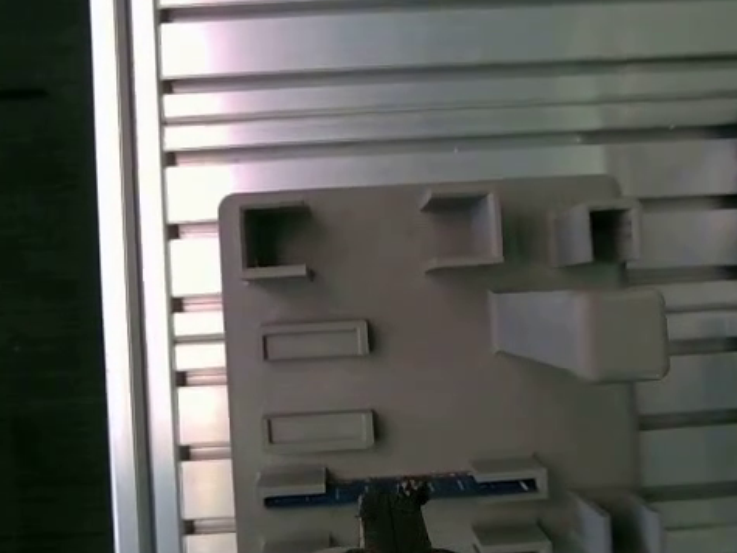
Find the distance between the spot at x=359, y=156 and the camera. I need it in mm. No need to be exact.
336 millimeters
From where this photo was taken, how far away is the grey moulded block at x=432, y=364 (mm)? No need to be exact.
327 millimeters
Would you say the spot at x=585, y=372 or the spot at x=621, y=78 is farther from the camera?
The spot at x=621, y=78
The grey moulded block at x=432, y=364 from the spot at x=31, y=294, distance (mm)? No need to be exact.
1042 millimeters
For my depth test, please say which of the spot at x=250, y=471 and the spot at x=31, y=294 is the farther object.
The spot at x=31, y=294
